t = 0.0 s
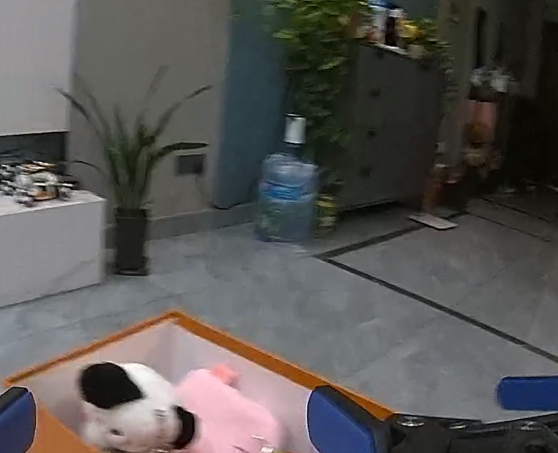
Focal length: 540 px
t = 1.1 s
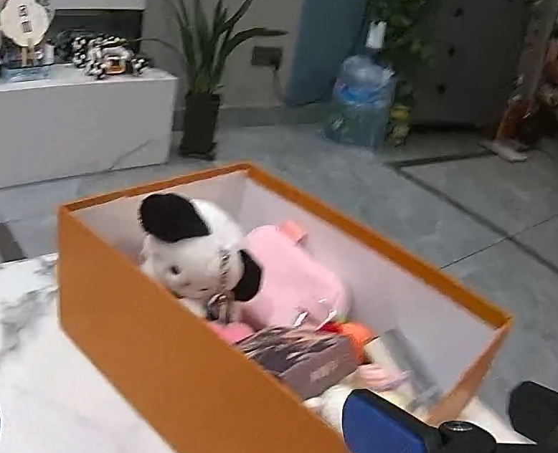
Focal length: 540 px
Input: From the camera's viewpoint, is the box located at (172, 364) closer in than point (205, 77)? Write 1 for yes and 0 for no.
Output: 1
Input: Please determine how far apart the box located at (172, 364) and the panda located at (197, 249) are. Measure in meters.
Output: 0.09 m
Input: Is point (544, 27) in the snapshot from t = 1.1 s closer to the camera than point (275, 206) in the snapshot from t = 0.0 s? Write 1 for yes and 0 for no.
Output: 0
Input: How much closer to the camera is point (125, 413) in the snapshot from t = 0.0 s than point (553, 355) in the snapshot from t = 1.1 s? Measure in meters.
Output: 0.94 m
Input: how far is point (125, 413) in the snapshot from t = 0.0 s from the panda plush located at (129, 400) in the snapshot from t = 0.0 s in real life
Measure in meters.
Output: 0.01 m
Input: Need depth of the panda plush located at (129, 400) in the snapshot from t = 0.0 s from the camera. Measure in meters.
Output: 0.37 m
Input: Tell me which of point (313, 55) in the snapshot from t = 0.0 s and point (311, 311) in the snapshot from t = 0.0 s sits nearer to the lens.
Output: point (311, 311) in the snapshot from t = 0.0 s
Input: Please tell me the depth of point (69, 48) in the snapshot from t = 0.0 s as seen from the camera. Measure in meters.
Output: 1.67 m
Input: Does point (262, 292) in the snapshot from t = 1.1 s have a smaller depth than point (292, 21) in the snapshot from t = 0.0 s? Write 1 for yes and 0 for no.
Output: 1
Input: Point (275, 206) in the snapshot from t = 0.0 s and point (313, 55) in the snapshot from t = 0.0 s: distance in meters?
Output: 0.75 m
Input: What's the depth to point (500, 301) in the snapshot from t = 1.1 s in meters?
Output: 1.48 m
